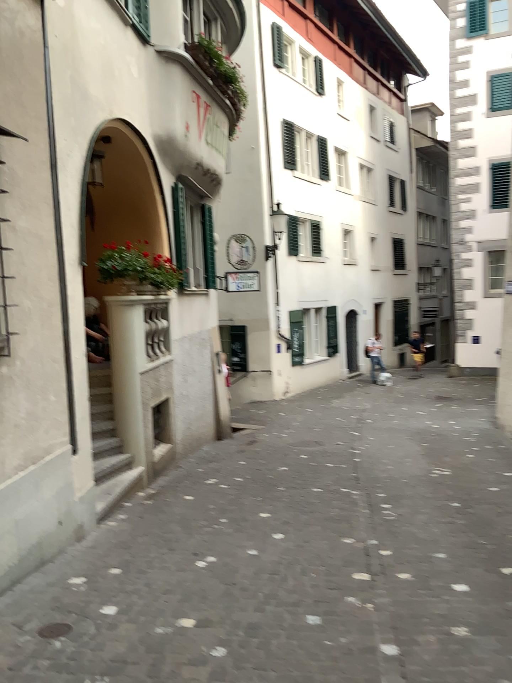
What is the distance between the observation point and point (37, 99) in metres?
4.20

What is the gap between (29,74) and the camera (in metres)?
4.13

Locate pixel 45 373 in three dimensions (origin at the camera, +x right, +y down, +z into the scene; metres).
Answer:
(-1.62, 0.26, 4.37)

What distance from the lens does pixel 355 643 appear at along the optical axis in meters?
3.06

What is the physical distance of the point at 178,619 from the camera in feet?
10.9

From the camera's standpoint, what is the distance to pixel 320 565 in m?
4.16

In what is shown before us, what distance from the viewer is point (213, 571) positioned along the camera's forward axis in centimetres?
404

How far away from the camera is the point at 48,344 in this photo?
4422 millimetres

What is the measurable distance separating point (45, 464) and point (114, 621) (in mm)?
1443

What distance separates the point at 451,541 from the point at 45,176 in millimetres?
4256

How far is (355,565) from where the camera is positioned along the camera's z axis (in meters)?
4.16

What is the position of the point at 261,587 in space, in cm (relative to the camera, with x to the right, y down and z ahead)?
(3, 164, 378)

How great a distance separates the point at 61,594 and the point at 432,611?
2.31 meters

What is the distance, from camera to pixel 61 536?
14.7 ft

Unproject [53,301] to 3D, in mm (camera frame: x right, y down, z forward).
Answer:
(-1614, -301, 4516)
